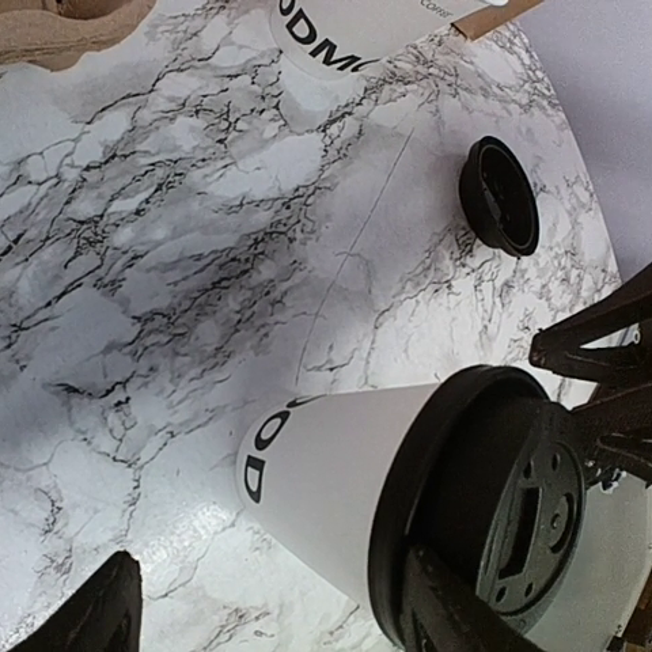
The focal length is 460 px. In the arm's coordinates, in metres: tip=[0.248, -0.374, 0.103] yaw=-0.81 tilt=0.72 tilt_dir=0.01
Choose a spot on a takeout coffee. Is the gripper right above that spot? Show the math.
Takeout coffee: pixel (341, 476)
Spot straight below the gripper: (152, 484)
Offset right in the picture ≈ 0.029 m
Offset up in the picture ≈ 0.017 m
Picture right, in the arm's axes = (cos(yaw), sin(yaw)) = (cos(-0.81), sin(-0.81)) = (0.689, -0.724)
Picture up, in the arm's axes = (-sin(yaw), cos(yaw)) = (0.724, 0.689)
Move = offset right * picture right + offset up * picture up = 0.029 * (0.689, -0.724) + 0.017 * (0.724, 0.689) = (0.032, -0.009) m
Target = tip + move = (0.248, -0.374) + (0.032, -0.009) = (0.280, -0.383) m
Distance to move = sqrt(0.032^2 + (-0.009)^2) = 0.033 m
Lined up (within 0.02 m)? 0.033 >= 0.02, so no
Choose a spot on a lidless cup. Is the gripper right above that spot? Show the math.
Lidless cup: pixel (347, 29)
Spot straight below the gripper: (152, 484)
Offset right in the picture ≈ 0.076 m
Offset up in the picture ≈ 0.206 m
Picture right, in the arm's axes = (cos(yaw), sin(yaw)) = (cos(-0.81), sin(-0.81)) = (0.689, -0.724)
Picture up, in the arm's axes = (-sin(yaw), cos(yaw)) = (0.724, 0.689)
Move = offset right * picture right + offset up * picture up = 0.076 * (0.689, -0.724) + 0.206 * (0.724, 0.689) = (0.202, 0.087) m
Target = tip + move = (0.248, -0.374) + (0.202, 0.087) = (0.450, -0.287) m
Distance to move = sqrt(0.202^2 + 0.087^2) = 0.220 m
Lined up (within 0.02 m)? 0.220 >= 0.02, so no
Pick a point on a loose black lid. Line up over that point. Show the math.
Loose black lid: pixel (500, 194)
Spot straight below the gripper: (152, 484)
Offset right in the picture ≈ 0.256 m
Offset up in the picture ≈ 0.170 m
Picture right, in the arm's axes = (cos(yaw), sin(yaw)) = (cos(-0.81), sin(-0.81)) = (0.689, -0.724)
Picture up, in the arm's axes = (-sin(yaw), cos(yaw)) = (0.724, 0.689)
Move = offset right * picture right + offset up * picture up = 0.256 * (0.689, -0.724) + 0.170 * (0.724, 0.689) = (0.299, -0.068) m
Target = tip + move = (0.248, -0.374) + (0.299, -0.068) = (0.547, -0.442) m
Distance to move = sqrt(0.299^2 + (-0.068)^2) = 0.307 m
Lined up before the move (within 0.02 m)? 0.307 >= 0.02, so no
